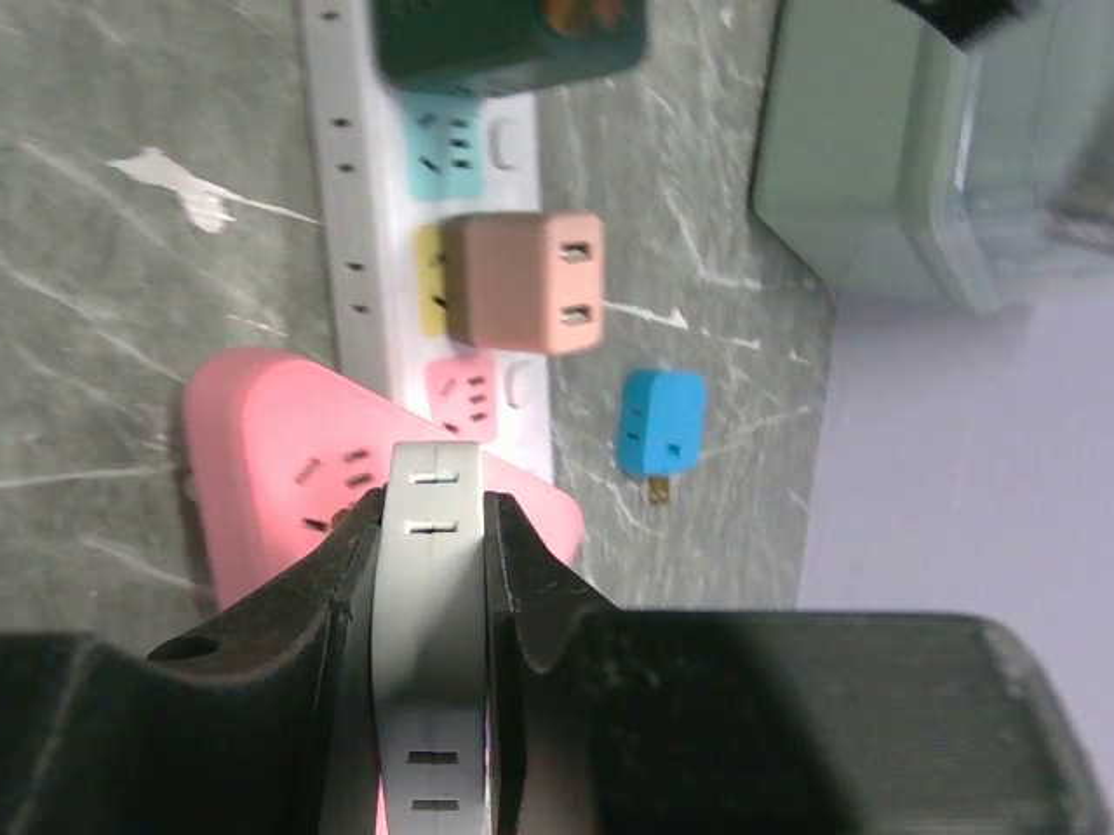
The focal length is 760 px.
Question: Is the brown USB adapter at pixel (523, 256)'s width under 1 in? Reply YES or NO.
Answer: NO

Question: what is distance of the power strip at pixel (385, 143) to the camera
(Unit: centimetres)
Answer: around 21.9 cm

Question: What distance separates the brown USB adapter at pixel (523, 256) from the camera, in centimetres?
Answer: around 21.3 cm

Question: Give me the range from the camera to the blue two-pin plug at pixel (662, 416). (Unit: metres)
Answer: around 0.393 m

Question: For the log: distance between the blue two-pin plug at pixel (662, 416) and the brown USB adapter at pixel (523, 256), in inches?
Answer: around 8.0 in

